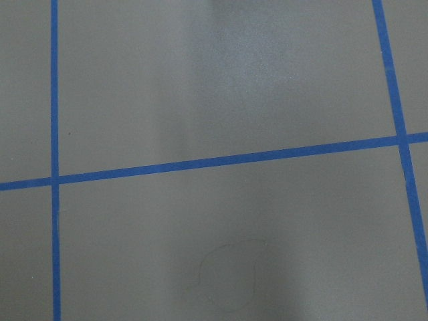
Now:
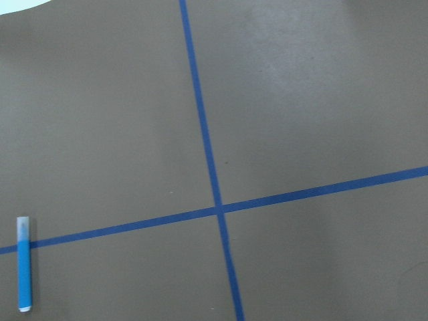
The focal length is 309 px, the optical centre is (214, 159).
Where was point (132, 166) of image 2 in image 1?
out of view
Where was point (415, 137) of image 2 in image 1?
[185, 136]
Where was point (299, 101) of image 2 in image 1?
[98, 86]
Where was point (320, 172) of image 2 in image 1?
[102, 157]
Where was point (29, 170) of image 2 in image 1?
out of view
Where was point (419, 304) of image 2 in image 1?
[157, 287]
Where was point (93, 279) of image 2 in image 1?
out of view
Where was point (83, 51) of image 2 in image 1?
out of view
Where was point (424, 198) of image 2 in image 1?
[181, 192]
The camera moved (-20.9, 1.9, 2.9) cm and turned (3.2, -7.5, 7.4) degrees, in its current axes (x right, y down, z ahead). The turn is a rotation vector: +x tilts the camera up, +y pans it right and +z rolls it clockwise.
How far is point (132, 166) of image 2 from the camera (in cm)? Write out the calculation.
Same point in image 1: out of view, so can't triangulate
Depth by eye ≈ 44.1 cm
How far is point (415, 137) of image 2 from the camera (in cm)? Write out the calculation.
Same point in image 1: (185, 136)
Lens distortion: small
Corrected for the turn = (185, 136) rotated by (-3.2, 7.5, -7.4) degrees = (224, 155)
Disparity in x = 224 - 415 = -191 px
Pixels from centre = 224 - 214 = 10 px
Depth = (focal length · move right - pixels from centre · move ahead) / disparity = (309 · (-20.9) - 10 · 2.9) / (-191) = (-6458.1 - 29) / (-191) = -6487.1 / (-191) = 34.0 cm
